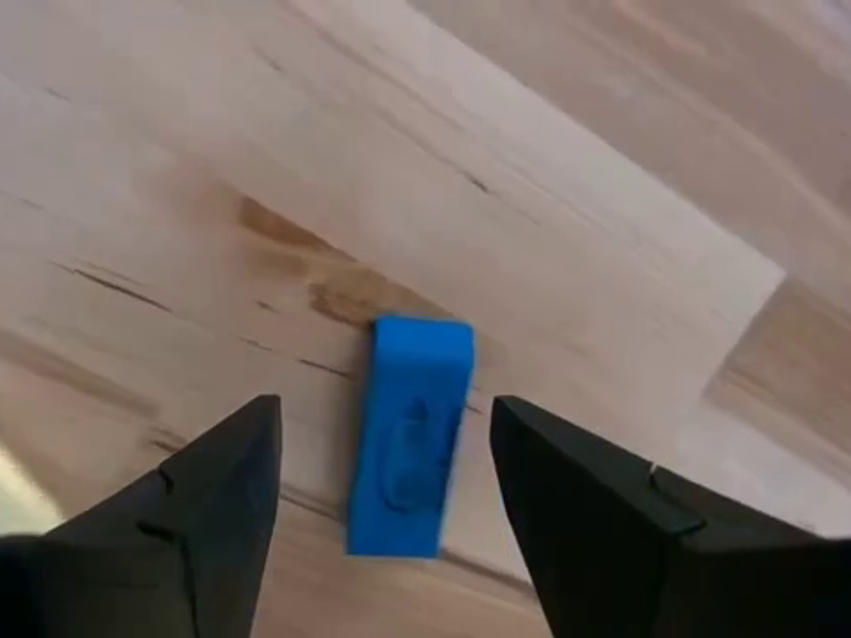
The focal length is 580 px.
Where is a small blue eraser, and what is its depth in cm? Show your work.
Pixel: (410, 435)
Opposite edges: (392, 558), (427, 317)
Size in the image = sqrt((427 - 392)^2 + (558 - 317)^2) = 244 px
True size ≈ 5.1 cm
Distance from the camera = focal length * true size / size in the image = 580 * 5.1 / 244 = 12.1 cm
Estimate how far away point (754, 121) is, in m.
0.11
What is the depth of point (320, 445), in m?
0.12
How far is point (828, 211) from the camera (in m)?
0.12
